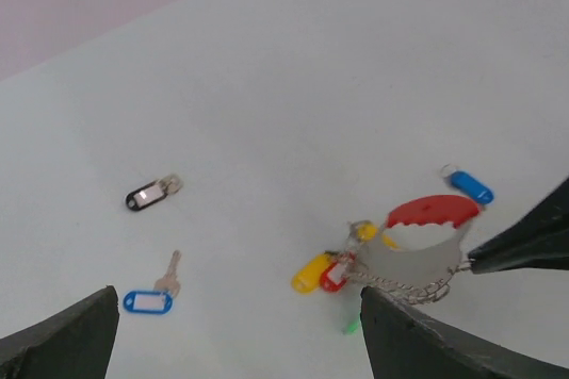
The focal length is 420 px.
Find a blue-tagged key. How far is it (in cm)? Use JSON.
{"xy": [457, 179], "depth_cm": 44.5}
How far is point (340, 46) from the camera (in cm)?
55.8
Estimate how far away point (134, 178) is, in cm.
47.6
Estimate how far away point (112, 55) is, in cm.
57.5
